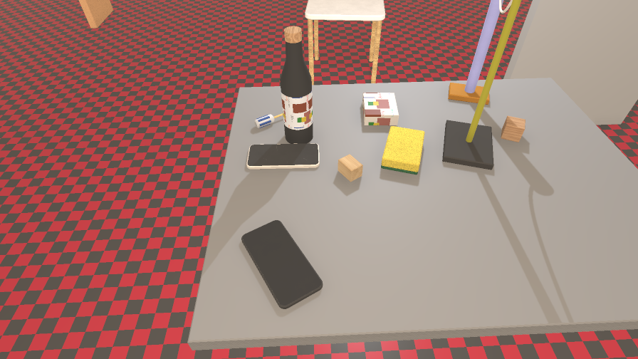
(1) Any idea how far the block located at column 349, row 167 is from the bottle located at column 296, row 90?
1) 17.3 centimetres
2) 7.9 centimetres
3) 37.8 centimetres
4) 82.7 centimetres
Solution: 1
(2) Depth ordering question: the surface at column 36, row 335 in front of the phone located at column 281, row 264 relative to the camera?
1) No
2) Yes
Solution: 1
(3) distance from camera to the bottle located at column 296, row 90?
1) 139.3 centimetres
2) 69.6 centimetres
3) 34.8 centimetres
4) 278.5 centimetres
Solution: 2
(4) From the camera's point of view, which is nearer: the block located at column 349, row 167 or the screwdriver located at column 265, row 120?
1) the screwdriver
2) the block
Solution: 2
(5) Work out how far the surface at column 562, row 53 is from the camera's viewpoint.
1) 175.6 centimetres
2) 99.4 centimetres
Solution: 1
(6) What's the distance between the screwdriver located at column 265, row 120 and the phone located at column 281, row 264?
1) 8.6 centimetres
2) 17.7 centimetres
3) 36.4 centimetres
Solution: 3
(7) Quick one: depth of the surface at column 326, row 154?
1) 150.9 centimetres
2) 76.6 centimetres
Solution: 2
